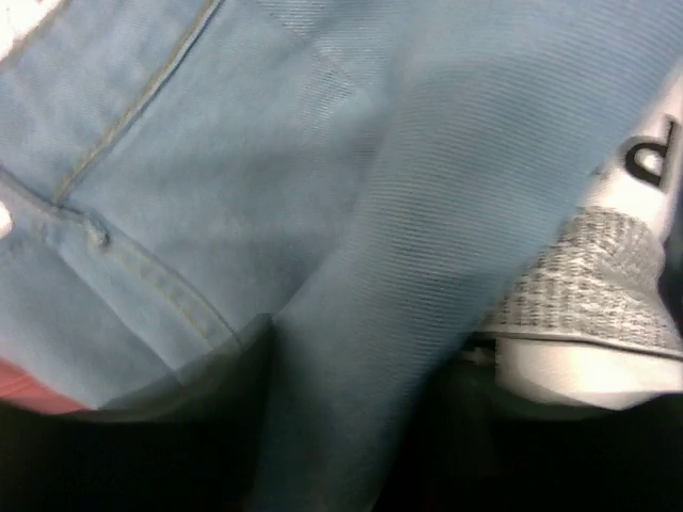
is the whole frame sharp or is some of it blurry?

some of it is blurry

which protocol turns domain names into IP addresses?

DNS

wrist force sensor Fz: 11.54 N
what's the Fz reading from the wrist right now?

The wrist Fz reading is 11.54 N.

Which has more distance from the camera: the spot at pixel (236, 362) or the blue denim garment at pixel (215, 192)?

The blue denim garment at pixel (215, 192).

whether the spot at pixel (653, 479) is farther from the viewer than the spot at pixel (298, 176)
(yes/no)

No.

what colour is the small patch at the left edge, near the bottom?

red

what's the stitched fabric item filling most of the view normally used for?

wearing as clothing

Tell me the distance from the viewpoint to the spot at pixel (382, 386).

4.0 in.

